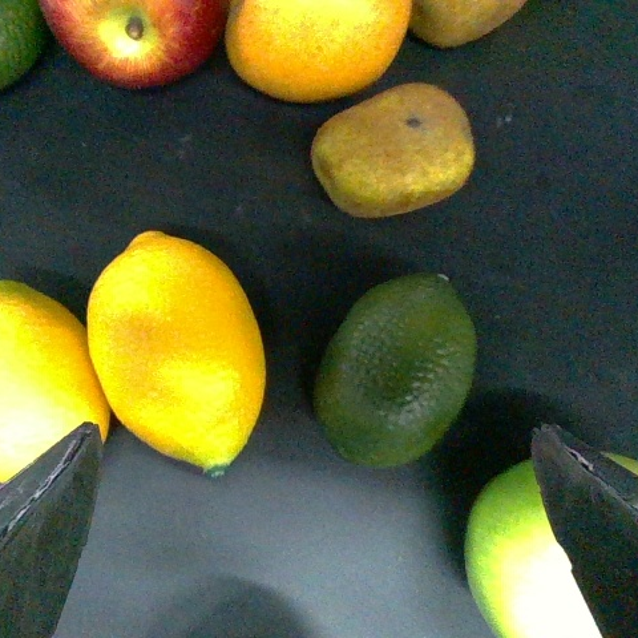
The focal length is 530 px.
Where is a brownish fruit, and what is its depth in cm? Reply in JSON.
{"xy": [392, 149], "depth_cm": 22.0}
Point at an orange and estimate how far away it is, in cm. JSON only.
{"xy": [317, 40], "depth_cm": 22.7}
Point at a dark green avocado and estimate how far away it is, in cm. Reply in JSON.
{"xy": [396, 368], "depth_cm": 19.1}
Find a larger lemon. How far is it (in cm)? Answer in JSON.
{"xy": [174, 348], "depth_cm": 18.9}
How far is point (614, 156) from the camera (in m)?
0.28
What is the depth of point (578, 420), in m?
0.24
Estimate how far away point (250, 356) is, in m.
0.20
